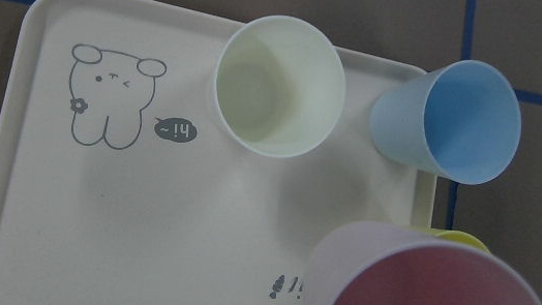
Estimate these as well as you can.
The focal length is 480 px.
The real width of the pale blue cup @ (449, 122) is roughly 9.4 centimetres.
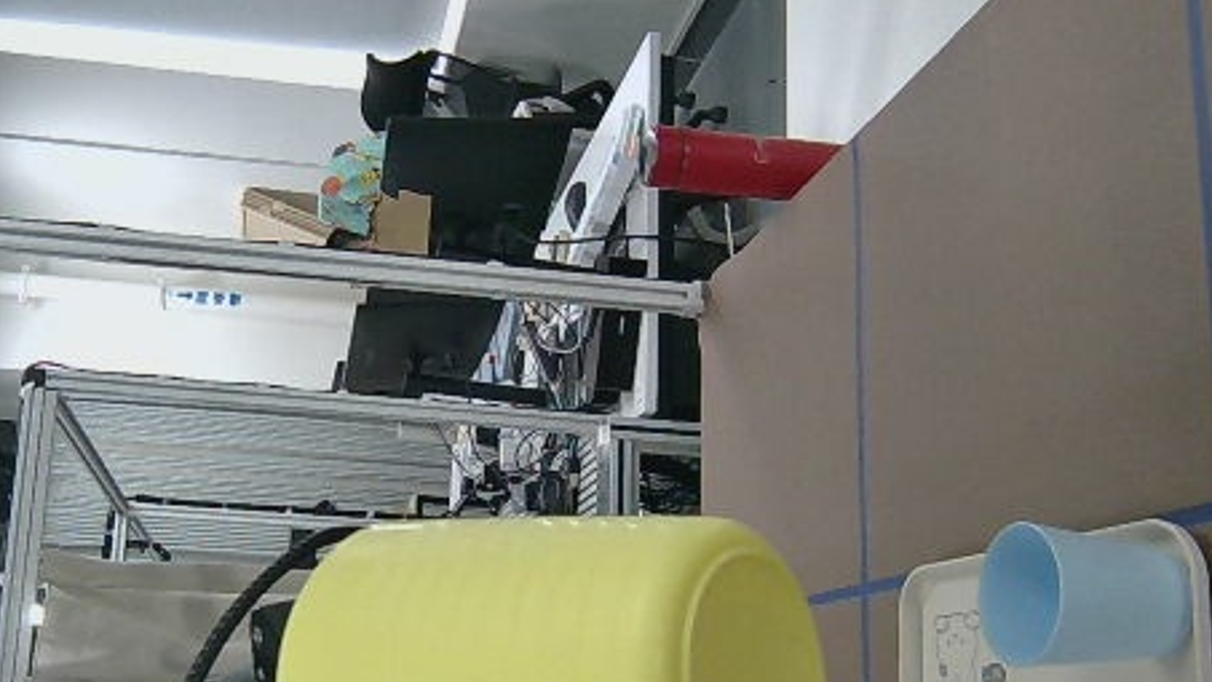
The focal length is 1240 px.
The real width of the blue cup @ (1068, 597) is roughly 6.6 centimetres.
